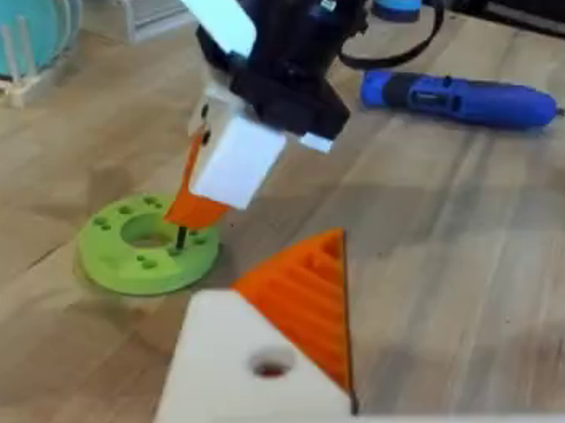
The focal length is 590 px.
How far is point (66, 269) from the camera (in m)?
0.384
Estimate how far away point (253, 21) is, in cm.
28.9
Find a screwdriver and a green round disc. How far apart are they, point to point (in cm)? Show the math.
Screwdriver: at (486, 103), depth ~ 59.9 cm
Green round disc: at (136, 264), depth ~ 36.9 cm
Gap in the image plane ~ 31.0 cm
Depth gap = 59.9 - 36.9 = 23.0 cm
Straight-line distance = sqrt(gap in the image plane**2 + depth gap**2) = sqrt(31.0**2 + 23.0**2) = 38.6 cm
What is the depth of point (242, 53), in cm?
29.0
